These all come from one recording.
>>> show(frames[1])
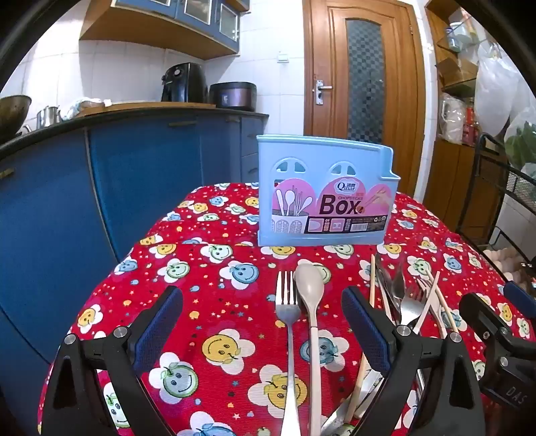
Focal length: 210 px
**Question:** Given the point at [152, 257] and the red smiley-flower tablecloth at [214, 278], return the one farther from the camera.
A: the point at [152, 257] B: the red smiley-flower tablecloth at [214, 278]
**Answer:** A

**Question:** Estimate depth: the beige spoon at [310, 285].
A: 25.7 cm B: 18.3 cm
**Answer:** B

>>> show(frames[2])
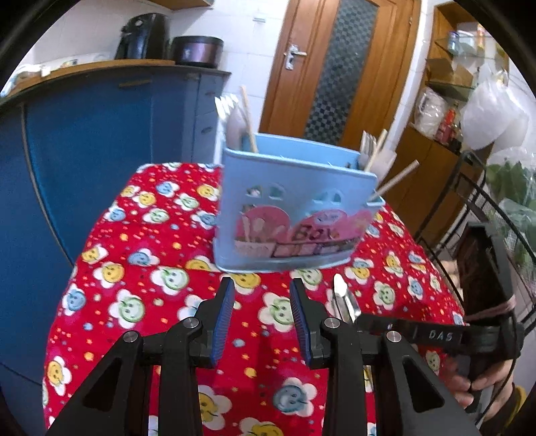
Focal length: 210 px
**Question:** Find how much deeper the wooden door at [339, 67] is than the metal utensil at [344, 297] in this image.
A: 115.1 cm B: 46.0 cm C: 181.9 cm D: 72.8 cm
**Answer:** D

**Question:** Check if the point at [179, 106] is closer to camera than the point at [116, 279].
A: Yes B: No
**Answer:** B

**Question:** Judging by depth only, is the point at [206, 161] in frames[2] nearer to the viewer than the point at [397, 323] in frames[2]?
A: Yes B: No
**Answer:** B

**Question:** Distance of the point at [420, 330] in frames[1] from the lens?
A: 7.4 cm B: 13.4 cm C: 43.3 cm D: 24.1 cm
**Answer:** B

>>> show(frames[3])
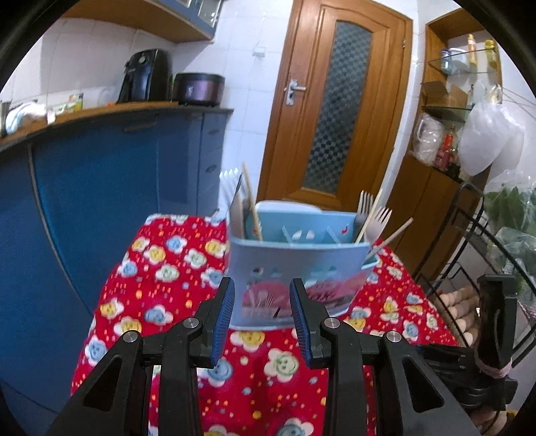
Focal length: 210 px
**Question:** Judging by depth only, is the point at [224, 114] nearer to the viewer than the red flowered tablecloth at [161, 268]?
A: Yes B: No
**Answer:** B

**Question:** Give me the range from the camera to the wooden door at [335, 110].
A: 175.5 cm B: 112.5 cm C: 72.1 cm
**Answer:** B

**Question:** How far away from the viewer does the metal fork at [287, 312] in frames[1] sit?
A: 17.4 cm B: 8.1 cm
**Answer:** A

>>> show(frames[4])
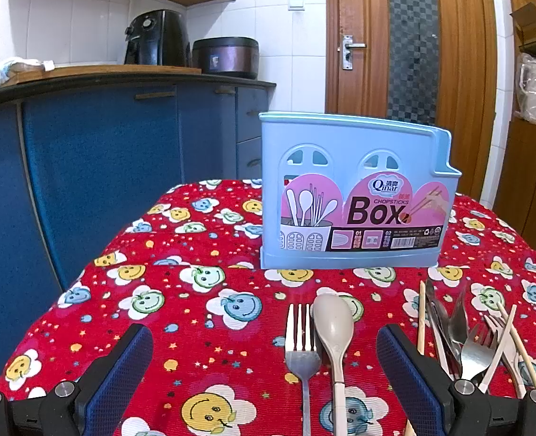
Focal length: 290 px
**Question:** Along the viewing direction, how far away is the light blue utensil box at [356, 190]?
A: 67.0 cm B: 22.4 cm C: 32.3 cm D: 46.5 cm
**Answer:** B

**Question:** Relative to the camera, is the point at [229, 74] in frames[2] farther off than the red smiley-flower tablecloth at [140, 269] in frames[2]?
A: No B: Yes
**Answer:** B

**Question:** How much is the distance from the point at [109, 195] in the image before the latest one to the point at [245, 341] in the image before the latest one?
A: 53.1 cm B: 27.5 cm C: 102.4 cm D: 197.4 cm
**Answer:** A

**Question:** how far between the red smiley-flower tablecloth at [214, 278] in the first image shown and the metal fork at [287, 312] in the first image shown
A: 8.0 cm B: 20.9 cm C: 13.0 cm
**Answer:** A

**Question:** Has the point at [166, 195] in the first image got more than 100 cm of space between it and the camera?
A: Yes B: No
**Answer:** B

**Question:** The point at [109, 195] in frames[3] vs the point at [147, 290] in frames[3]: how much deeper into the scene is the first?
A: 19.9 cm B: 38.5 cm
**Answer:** A

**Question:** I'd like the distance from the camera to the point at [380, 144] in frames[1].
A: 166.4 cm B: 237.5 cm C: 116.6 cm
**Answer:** C

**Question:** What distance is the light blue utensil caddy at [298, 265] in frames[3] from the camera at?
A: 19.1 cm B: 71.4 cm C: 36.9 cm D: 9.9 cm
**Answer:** A

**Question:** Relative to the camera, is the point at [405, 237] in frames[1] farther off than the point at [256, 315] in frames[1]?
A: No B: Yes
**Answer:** B

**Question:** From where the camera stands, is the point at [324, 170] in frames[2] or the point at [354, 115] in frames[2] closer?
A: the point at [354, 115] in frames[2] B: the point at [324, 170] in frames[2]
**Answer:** B

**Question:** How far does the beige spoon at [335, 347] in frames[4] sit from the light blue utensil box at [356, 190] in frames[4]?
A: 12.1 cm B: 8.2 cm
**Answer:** A

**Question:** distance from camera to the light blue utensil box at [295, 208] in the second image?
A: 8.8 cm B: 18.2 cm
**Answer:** B

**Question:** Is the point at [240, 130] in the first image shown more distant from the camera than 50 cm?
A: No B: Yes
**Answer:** B

